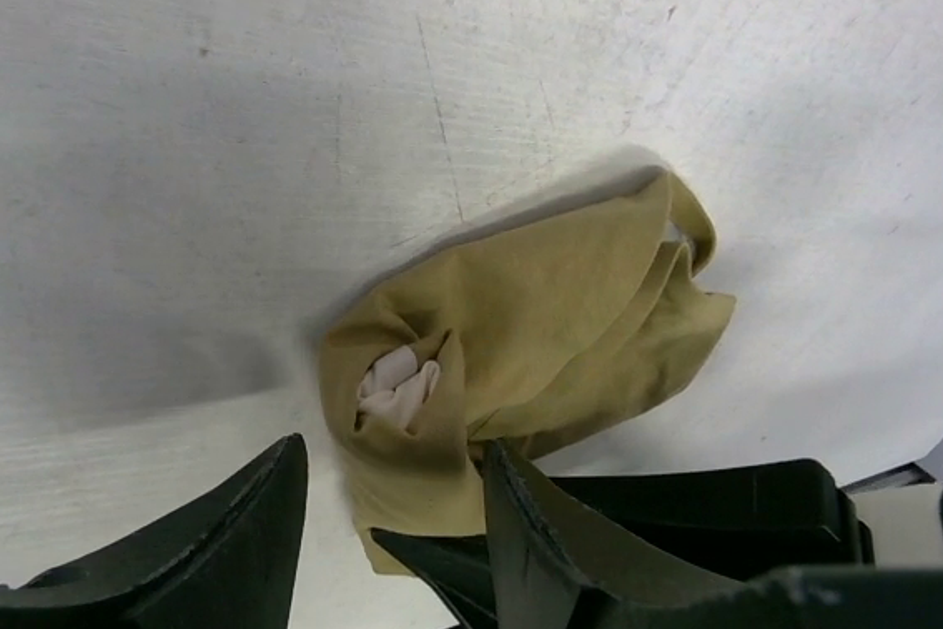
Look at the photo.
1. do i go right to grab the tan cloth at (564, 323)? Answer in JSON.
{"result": true}
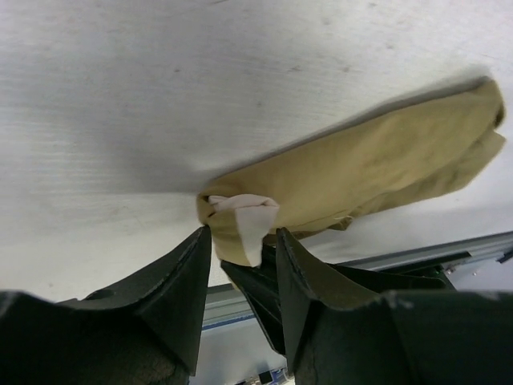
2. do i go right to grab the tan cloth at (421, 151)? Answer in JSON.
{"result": true}
